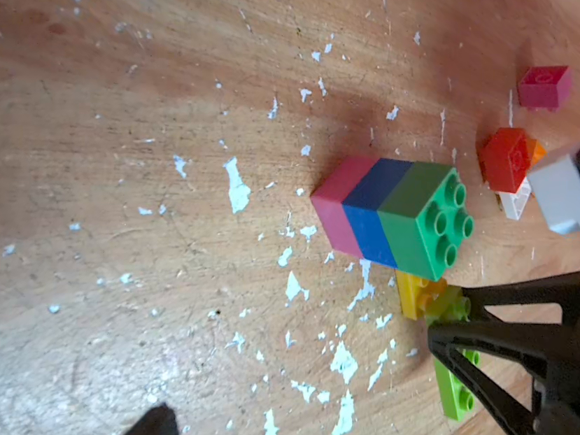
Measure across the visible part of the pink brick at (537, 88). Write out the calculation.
Real size: about 3.9 cm
Endpoints: (518, 88), (571, 88)
Size in pixels = 571 - 518 = 53 px
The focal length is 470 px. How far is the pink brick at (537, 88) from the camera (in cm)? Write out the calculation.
Depth = focal length * real size / size in pixels = 470 * 3.9 / 53 = 34.6 cm
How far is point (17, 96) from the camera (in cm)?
12.5
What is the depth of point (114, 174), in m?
0.145
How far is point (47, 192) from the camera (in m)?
0.132
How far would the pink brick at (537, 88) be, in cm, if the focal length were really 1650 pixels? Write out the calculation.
Depth = focal length * real size / size in pixels = 1650 * 3.9 / 53 = 121.4 cm
